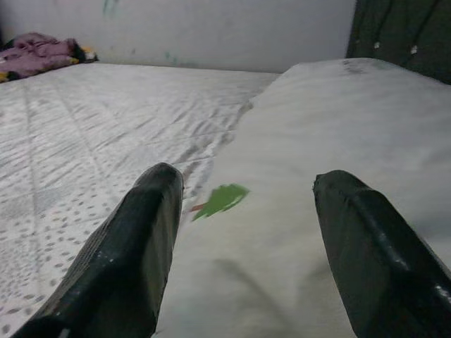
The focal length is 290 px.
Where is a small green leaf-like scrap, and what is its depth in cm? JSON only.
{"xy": [220, 200], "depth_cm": 22.3}
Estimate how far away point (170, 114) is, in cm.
76.3
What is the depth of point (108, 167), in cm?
49.7
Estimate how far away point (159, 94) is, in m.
0.961
